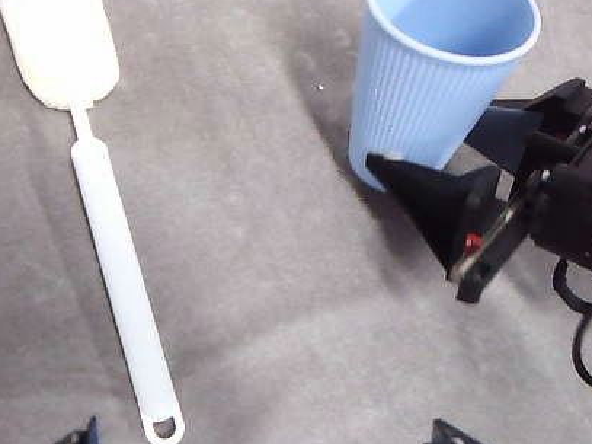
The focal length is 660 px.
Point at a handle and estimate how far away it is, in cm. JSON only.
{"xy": [144, 357], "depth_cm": 32.2}
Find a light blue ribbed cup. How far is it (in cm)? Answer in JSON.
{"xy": [448, 25], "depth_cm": 35.9}
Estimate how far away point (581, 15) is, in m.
0.56
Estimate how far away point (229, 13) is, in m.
0.45
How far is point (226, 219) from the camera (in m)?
0.38
